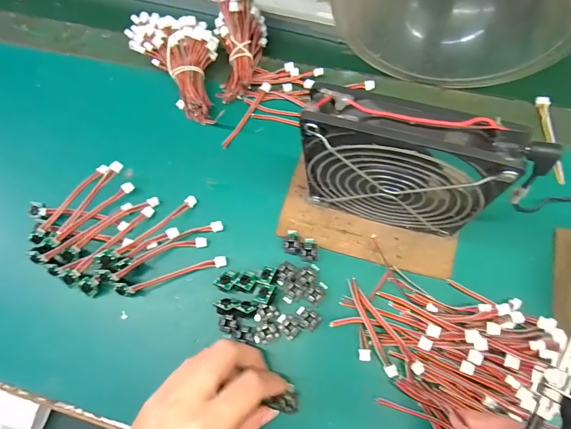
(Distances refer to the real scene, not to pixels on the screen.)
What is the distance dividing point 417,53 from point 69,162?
1.574 feet

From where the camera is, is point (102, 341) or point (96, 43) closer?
point (96, 43)

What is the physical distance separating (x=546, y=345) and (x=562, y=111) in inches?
8.66

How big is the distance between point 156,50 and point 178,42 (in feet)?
0.07

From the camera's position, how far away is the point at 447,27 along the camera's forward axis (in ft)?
0.94

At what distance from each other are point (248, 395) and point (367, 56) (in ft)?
0.96

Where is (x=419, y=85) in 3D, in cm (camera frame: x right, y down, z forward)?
(13.1, -12.5, 33.3)

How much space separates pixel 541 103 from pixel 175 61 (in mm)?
341

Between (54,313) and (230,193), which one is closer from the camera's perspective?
(230,193)

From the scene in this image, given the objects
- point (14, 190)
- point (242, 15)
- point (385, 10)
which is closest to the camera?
point (385, 10)

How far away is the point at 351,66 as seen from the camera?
0.37m

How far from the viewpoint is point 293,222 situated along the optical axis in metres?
0.29

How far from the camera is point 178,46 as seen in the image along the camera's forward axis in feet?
1.10

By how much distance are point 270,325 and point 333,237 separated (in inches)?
3.36

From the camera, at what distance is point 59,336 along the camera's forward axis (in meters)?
0.59

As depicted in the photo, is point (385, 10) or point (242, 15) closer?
point (385, 10)

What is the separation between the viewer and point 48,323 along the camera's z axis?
57.8 cm

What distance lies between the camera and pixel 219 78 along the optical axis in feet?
1.20

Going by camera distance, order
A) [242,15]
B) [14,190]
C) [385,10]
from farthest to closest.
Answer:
[14,190] > [242,15] > [385,10]

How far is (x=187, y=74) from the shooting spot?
1.087 ft

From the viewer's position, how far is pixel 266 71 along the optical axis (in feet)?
1.16

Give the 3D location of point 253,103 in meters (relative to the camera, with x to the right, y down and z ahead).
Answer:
(-0.030, -0.107, 0.342)

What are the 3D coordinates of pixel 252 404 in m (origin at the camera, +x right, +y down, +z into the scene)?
(-0.019, 0.114, 0.212)
